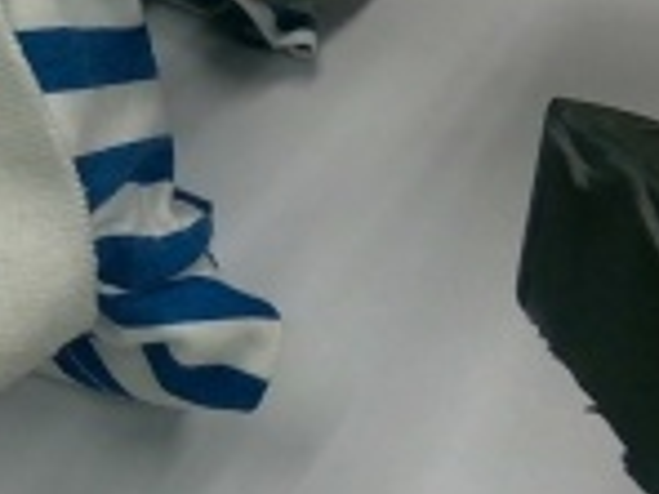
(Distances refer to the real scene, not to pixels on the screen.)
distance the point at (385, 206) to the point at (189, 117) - 0.05 meters.
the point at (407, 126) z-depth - 0.25 meters.
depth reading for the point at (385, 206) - 0.23 meters.
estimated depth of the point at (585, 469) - 0.21 meters.
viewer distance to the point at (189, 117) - 0.23 meters.
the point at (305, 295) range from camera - 0.21 meters.
